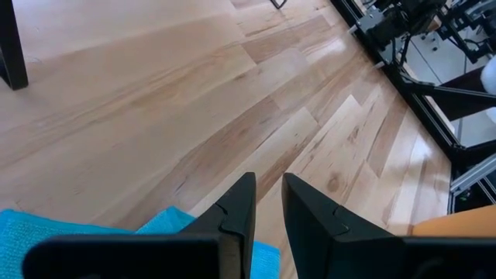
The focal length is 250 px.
the blue cloth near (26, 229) lateral side vs the fingertips ... left
the blue cloth approach-axis distance ahead of gripper ... 39 millimetres
